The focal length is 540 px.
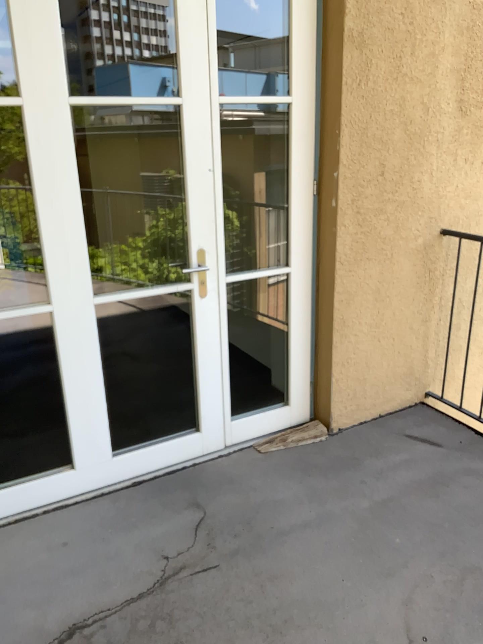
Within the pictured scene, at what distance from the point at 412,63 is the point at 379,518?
207cm

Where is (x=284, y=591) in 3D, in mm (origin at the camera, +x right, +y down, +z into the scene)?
(157, 987, 1924)

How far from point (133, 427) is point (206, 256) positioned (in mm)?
895

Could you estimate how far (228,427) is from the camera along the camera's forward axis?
2809mm

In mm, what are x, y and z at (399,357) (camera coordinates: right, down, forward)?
(906, 240, 3057)

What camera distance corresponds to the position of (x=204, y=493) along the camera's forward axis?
97.0 inches

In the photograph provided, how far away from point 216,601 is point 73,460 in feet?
3.13

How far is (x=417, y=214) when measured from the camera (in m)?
2.81

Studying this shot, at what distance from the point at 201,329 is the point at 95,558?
1065 millimetres

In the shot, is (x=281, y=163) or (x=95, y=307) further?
(x=281, y=163)

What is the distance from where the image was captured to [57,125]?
6.65ft

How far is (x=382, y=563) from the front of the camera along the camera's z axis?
2.03m

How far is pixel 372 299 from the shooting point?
2826 mm

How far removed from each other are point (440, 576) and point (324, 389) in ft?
3.68

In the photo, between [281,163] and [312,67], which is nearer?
[312,67]

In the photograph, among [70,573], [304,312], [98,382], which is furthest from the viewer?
[304,312]

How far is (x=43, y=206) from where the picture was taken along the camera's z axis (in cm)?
209

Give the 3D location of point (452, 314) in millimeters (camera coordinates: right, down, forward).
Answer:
(1221, -3, 3096)

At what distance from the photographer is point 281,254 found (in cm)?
275

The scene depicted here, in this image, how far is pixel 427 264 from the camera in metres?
2.96

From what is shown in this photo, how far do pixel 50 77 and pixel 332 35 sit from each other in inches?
47.5

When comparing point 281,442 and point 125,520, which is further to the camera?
point 281,442

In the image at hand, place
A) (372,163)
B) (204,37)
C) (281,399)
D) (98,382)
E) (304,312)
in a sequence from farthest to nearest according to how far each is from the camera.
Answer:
(281,399) > (304,312) > (372,163) > (98,382) > (204,37)
